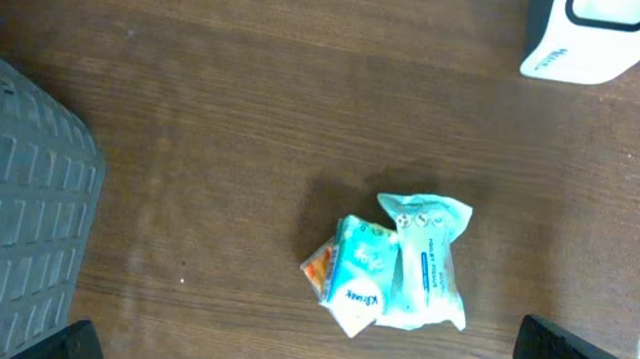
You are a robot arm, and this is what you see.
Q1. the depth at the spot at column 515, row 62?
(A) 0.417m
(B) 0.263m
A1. (A)

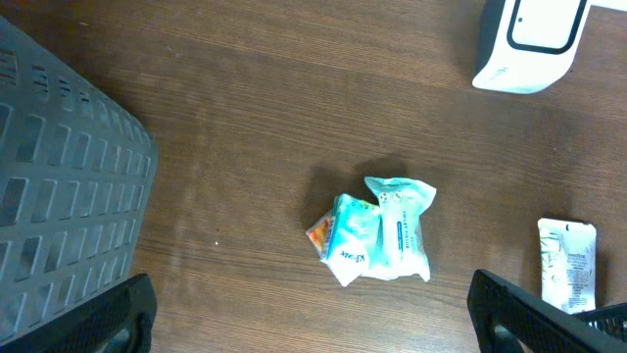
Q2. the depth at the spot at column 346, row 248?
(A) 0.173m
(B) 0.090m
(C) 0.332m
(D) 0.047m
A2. (C)

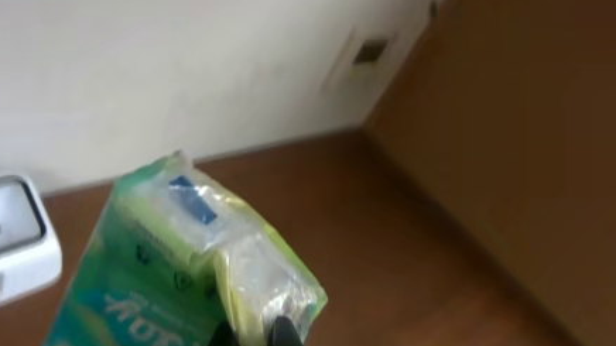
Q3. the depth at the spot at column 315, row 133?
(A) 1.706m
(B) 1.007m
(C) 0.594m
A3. (B)

